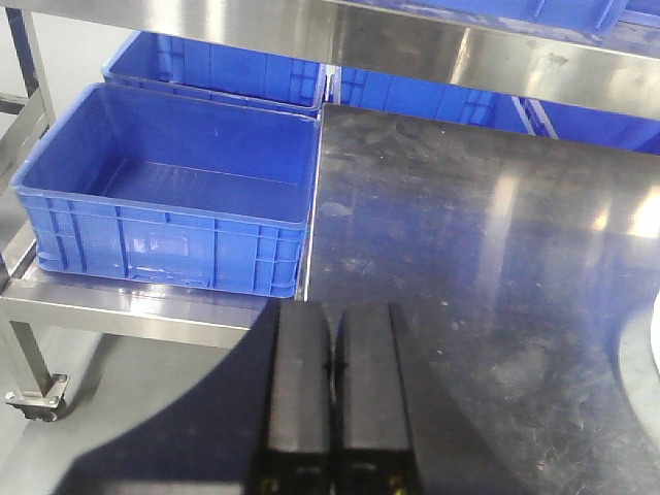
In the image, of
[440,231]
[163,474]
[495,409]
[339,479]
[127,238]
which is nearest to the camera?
[163,474]

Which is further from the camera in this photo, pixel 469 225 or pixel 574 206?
pixel 574 206

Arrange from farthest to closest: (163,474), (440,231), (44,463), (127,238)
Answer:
1. (44,463)
2. (127,238)
3. (440,231)
4. (163,474)

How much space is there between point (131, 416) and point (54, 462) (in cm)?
15.5

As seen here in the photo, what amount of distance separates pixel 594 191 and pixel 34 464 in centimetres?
104.2

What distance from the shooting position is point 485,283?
37.2 cm

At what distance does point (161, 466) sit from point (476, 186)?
1.417ft

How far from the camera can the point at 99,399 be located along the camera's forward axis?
1077 millimetres

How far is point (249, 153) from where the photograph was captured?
1031mm

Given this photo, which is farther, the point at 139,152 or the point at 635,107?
the point at 139,152

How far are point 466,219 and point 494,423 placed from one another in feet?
0.587

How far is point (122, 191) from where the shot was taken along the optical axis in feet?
3.213

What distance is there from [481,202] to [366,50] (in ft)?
0.550

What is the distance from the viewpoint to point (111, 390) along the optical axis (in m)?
1.095

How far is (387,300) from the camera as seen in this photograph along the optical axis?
344 millimetres

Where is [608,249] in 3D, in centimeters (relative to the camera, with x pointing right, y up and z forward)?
(23.7, -1.7, 41.9)

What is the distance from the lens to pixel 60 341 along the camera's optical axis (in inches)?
45.71

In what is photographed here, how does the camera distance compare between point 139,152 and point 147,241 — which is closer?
point 147,241

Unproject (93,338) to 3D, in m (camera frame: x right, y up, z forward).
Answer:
(-0.519, -0.255, 1.181)

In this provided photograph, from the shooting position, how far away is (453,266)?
378 mm

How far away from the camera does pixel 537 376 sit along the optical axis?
317mm

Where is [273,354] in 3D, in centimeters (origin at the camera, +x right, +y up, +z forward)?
(-0.9, -2.5, 9.9)

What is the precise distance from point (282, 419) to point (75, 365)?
1.197 metres
